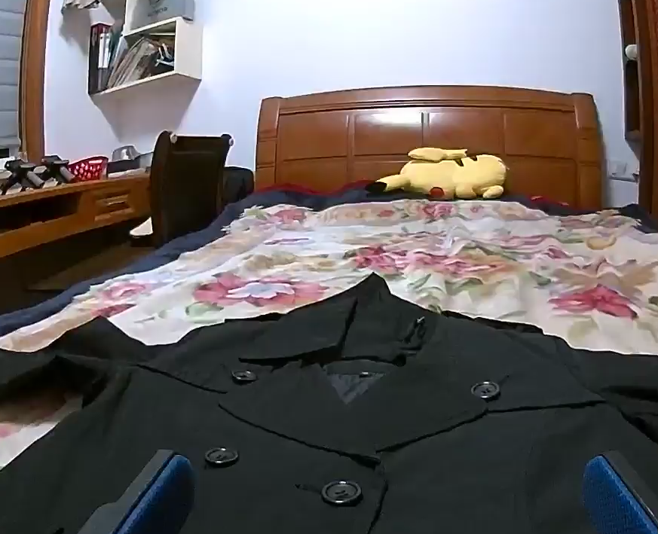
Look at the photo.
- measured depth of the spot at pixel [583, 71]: 158.1 cm
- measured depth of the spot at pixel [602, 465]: 9.0 cm
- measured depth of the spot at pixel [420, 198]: 150.6 cm
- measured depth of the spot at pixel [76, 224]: 133.0 cm
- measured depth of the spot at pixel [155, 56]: 178.3 cm
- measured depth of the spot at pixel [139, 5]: 174.7 cm
